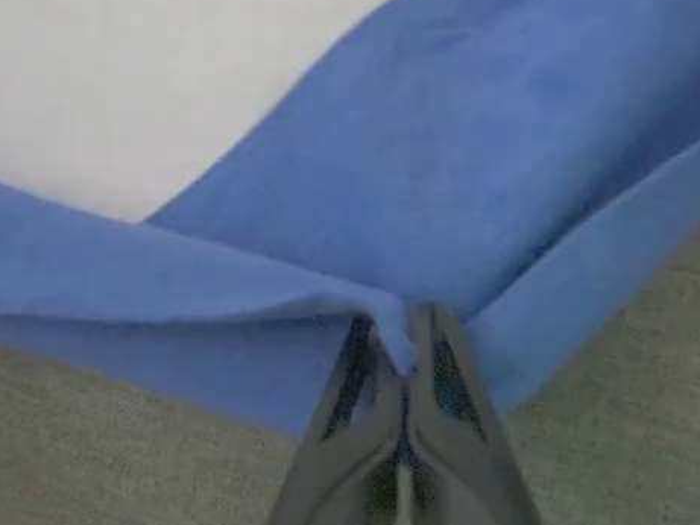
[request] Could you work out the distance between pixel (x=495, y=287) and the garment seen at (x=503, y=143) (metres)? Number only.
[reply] 0.025
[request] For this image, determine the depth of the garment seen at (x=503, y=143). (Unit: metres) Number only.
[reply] 0.127
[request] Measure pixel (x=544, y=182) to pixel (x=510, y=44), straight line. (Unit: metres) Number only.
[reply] 0.028
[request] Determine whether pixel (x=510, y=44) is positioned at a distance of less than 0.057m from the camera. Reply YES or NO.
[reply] NO
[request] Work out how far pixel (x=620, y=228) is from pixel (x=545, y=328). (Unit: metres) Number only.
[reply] 0.020
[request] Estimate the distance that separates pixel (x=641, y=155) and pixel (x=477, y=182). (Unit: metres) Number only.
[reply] 0.029
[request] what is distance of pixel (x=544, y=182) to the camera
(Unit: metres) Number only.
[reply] 0.122
